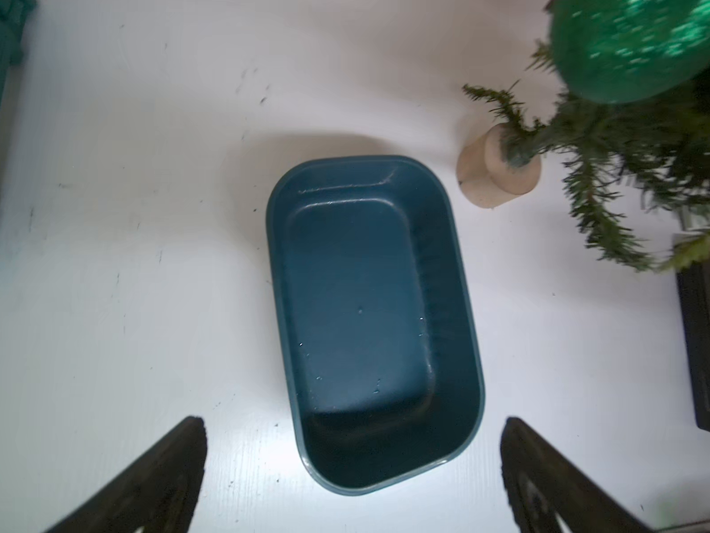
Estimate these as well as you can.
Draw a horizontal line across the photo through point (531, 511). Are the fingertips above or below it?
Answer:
above
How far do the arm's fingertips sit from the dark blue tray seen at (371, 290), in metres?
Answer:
0.215
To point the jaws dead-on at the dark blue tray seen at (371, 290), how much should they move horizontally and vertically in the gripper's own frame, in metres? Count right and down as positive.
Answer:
[0.018, 0.073]
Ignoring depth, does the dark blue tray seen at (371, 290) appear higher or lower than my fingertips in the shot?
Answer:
higher
